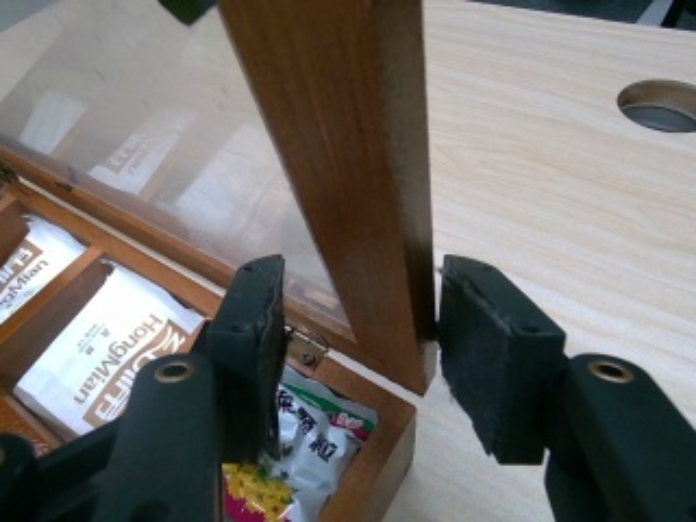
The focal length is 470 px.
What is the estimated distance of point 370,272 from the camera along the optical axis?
0.248 ft

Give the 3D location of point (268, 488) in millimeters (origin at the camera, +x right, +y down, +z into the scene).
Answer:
(-21, 59, 121)

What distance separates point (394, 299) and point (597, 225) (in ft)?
0.594

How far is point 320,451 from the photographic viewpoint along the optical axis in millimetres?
129

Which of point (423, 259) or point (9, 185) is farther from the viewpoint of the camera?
point (9, 185)

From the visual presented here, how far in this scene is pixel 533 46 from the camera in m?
0.319

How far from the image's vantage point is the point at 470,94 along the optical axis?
294mm

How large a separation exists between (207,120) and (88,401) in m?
0.118

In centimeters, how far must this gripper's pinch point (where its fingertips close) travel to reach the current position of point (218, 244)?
3.8

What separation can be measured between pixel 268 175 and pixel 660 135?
0.257 m

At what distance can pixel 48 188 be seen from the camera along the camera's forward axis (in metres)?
0.193

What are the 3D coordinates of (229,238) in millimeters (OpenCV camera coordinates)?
(-27, -5, 107)

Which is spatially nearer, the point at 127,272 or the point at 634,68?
the point at 127,272

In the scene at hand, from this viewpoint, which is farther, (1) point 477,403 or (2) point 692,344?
(2) point 692,344

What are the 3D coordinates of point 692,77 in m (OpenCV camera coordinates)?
(0.198, -0.106, 0.282)

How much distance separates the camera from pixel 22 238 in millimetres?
203

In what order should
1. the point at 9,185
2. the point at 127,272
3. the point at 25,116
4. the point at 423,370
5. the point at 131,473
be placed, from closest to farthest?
1. the point at 131,473
2. the point at 423,370
3. the point at 25,116
4. the point at 127,272
5. the point at 9,185

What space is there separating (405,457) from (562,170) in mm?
172

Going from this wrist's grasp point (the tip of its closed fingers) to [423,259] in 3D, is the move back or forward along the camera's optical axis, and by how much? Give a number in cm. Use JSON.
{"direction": "back", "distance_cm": 3.9}

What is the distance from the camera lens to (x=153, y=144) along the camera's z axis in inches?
3.55

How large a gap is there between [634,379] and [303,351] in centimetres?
9.1

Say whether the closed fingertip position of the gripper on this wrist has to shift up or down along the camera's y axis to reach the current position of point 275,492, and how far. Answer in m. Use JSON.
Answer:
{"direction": "down", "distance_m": 0.053}

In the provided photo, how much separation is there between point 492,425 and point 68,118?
0.115 meters

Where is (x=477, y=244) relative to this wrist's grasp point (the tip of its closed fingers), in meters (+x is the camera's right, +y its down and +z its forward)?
(0.057, -0.014, 0.109)

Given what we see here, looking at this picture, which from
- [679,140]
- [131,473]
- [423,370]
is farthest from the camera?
[679,140]

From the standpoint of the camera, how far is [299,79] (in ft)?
0.167

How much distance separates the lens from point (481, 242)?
22.2cm
